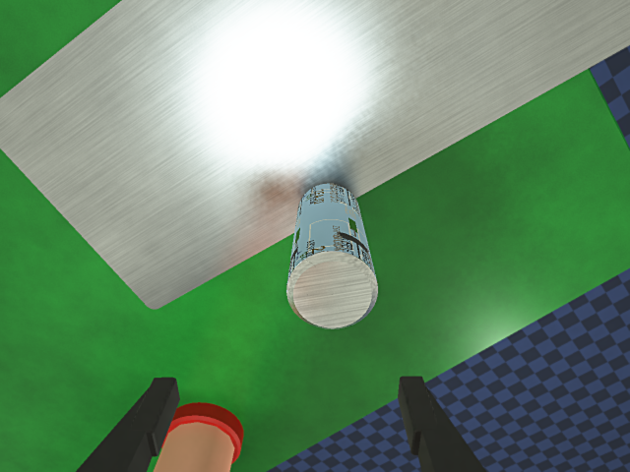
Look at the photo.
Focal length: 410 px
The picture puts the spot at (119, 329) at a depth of 41.2cm.
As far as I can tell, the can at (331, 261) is 22.4cm from the camera.
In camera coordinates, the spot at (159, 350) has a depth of 42.3cm.
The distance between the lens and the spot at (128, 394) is 44.9cm.
